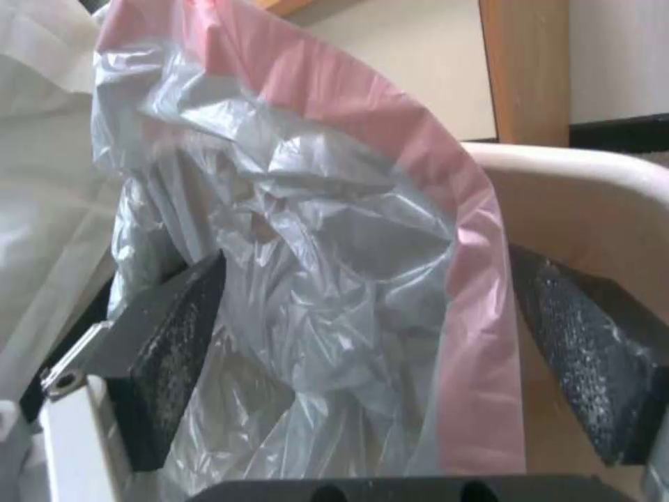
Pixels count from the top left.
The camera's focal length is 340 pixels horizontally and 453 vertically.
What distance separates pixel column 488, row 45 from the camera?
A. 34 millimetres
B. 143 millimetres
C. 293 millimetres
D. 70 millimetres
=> C
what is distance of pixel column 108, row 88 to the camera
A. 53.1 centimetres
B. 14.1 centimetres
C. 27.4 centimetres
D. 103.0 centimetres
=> B
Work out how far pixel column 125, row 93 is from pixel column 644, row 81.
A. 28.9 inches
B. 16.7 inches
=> A
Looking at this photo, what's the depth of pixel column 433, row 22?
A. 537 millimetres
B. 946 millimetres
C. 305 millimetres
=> C
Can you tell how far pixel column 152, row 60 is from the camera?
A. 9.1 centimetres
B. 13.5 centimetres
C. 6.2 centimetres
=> B
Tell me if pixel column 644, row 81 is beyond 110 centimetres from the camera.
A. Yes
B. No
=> B
